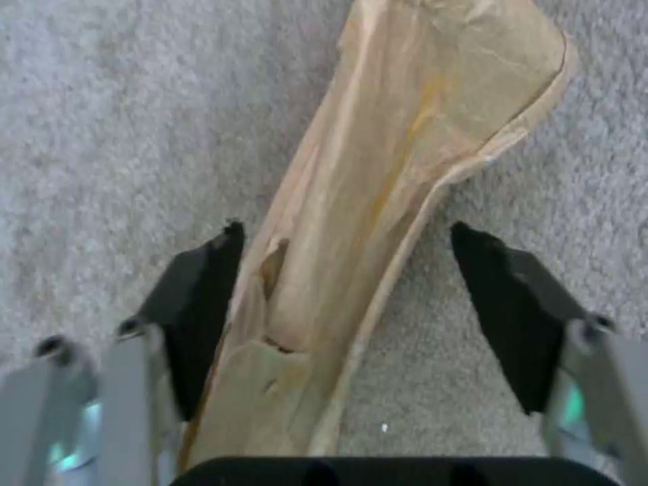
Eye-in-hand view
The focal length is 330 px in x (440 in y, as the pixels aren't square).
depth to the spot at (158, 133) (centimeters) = 16
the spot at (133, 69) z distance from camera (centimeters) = 16
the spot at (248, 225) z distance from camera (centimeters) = 15
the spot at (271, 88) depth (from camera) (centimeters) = 15
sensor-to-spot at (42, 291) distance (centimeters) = 16
